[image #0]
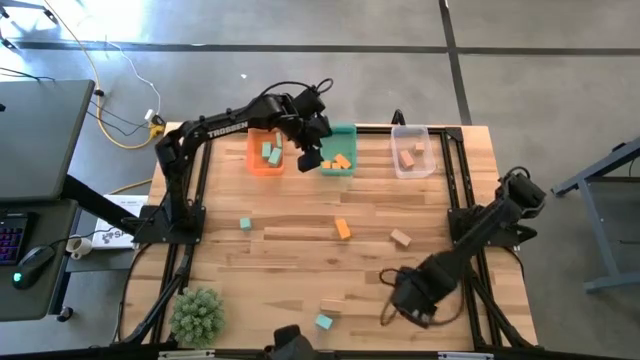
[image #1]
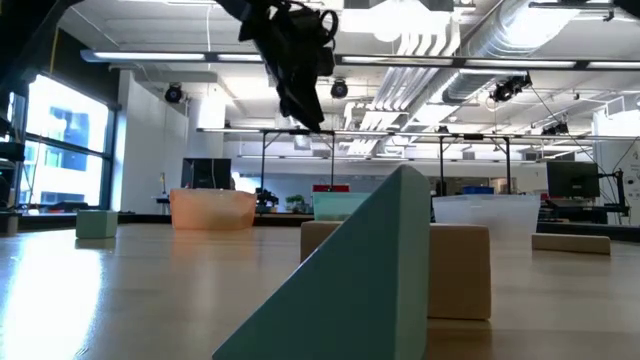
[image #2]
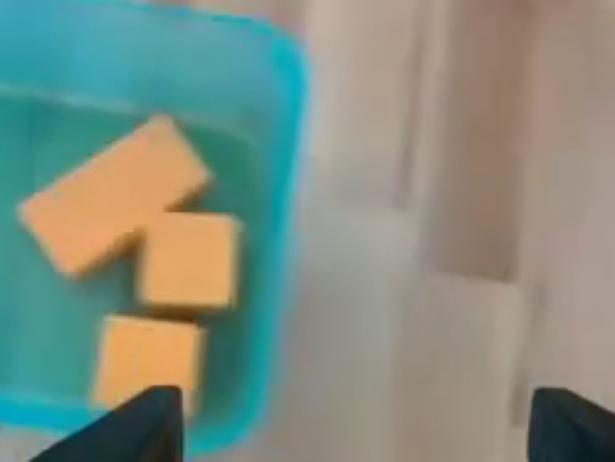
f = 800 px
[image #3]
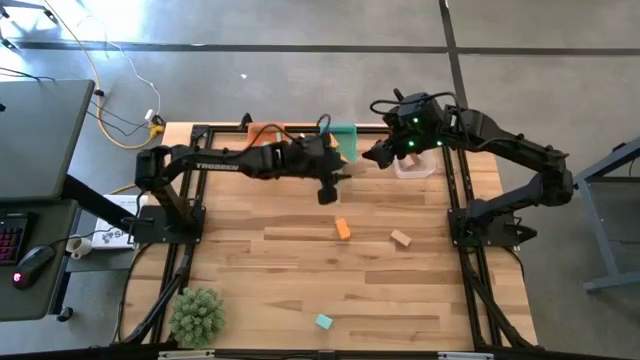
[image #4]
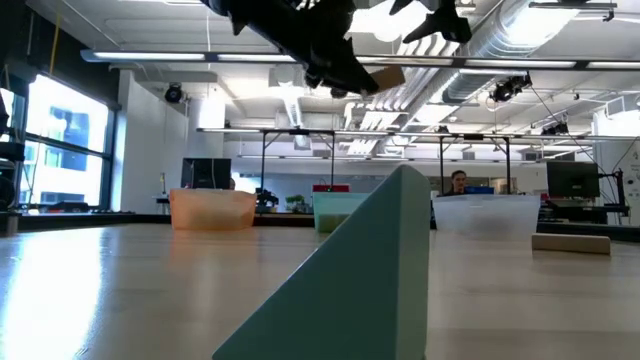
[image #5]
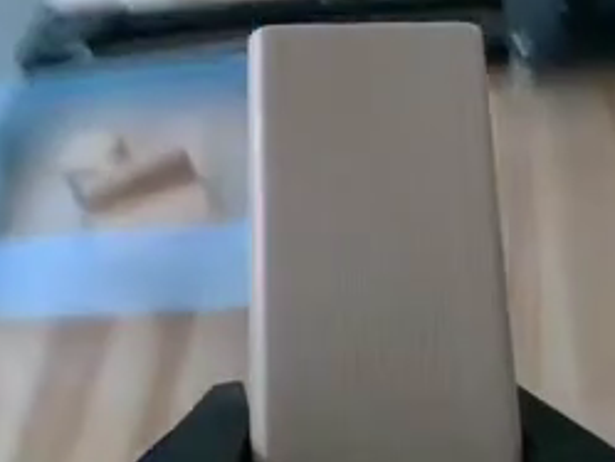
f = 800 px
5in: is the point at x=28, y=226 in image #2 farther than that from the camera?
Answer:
yep
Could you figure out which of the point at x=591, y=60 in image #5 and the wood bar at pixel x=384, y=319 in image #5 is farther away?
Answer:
The point at x=591, y=60 in image #5, it's more distant.
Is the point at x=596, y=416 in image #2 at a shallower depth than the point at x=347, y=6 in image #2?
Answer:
yep
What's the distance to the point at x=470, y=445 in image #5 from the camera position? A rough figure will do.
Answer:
The depth is 3in.
